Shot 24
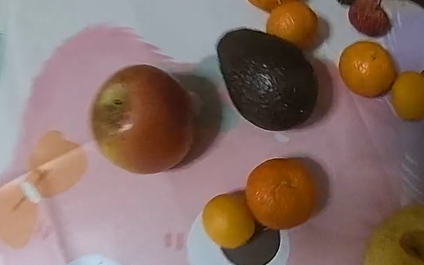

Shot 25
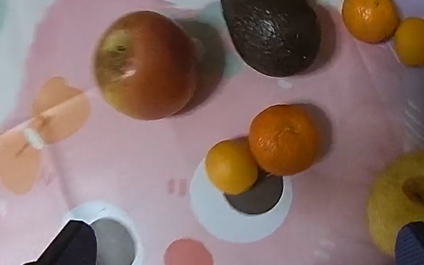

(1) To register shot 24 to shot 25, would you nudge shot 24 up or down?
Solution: Up.
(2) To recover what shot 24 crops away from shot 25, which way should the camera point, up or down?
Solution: Down.
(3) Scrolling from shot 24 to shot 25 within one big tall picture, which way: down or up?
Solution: Down.
